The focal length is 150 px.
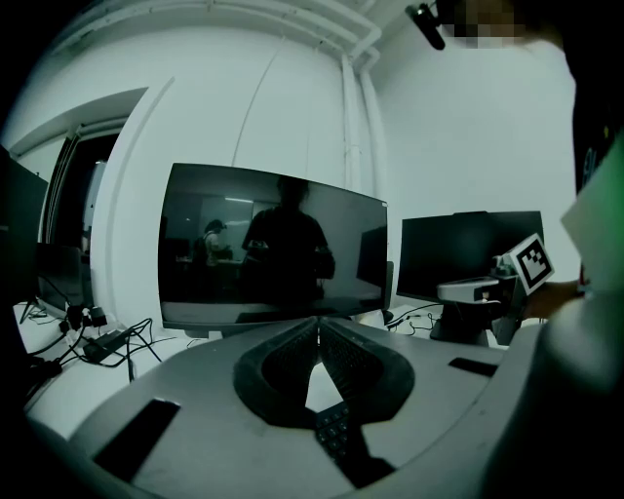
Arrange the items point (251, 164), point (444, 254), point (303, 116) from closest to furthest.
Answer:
point (444, 254) < point (251, 164) < point (303, 116)

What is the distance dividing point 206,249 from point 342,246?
1.070ft

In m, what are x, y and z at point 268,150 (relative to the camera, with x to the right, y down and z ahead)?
(-0.194, -0.412, 0.539)

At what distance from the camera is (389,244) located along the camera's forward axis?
2.611 feet

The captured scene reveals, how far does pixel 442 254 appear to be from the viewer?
43.4 cm

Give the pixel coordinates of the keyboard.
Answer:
[334, 430]

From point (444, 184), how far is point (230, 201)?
1012mm

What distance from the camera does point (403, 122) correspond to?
0.812 m

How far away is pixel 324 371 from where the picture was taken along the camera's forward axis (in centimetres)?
29.2

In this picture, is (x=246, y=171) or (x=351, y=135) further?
(x=351, y=135)

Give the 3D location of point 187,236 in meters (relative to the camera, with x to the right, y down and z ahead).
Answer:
(-0.261, -0.024, 0.247)

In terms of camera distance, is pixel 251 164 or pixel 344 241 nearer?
pixel 344 241

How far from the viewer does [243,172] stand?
291 mm

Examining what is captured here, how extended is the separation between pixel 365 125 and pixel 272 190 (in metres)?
0.955

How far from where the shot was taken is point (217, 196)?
271 mm

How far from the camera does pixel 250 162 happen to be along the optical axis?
0.507 meters

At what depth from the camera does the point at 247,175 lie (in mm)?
295

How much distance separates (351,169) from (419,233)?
16.22 inches
